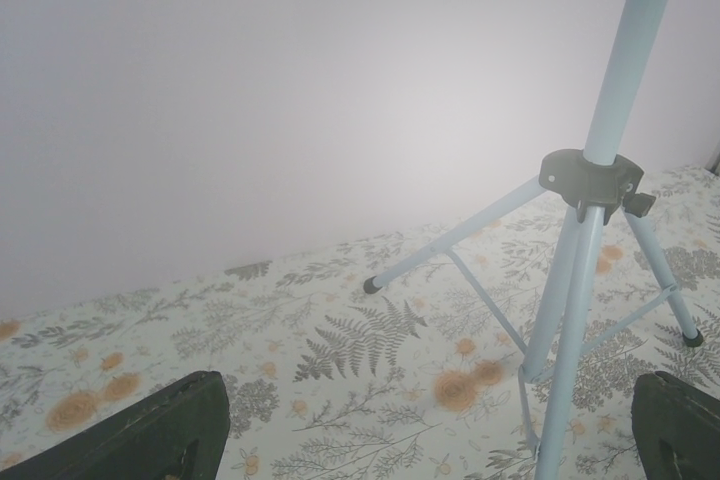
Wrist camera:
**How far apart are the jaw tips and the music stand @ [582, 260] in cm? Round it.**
19 centimeters.

